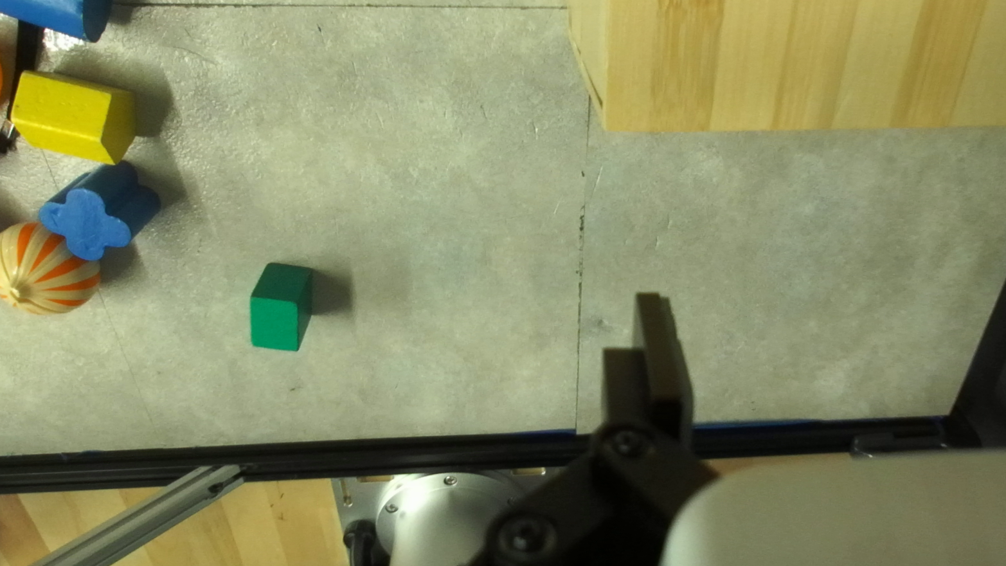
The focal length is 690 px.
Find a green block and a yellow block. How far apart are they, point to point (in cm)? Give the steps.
Green block: pixel (283, 287), depth ≈ 41.4 cm
Yellow block: pixel (74, 115), depth ≈ 34.3 cm
Difference in the image plane ≈ 11.3 cm
Depth difference = 41.4 - 34.3 = 7.1 cm
Total distance = √(difference in the image plane² + depth difference²) = √(11.3² + 7.1²) = 13.3 cm
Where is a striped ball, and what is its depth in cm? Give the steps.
Location: (39, 277)
Opposite edges: (14, 306), (63, 238)
Span in the image = √((63 - 14)² + (306 - 238)²) = 84 px
True span ≈ 4.5 cm
Depth = focal length × true span / span in the image = 690 × 4.5 / 84 = 37.0 cm
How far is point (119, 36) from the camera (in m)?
0.355
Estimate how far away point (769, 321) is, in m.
0.491
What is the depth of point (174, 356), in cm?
46.3
